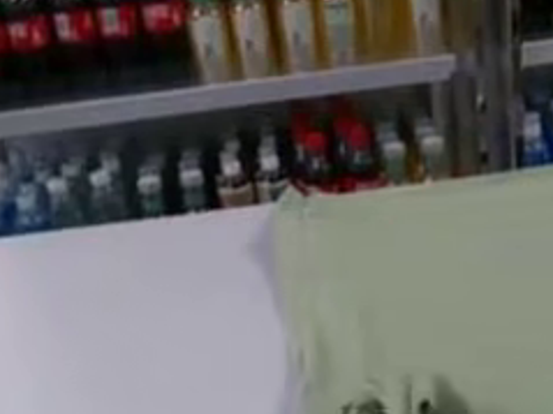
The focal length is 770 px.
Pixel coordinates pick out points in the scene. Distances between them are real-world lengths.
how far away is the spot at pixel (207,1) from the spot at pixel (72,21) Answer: 21 cm
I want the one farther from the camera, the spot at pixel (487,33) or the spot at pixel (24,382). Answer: the spot at pixel (487,33)
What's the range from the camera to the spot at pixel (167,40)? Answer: 129 cm
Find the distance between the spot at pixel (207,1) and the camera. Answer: 127 cm
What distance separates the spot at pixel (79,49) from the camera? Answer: 129 cm
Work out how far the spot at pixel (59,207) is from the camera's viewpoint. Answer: 134 cm
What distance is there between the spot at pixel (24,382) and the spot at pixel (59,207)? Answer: 102 cm
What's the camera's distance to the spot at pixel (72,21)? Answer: 127 cm
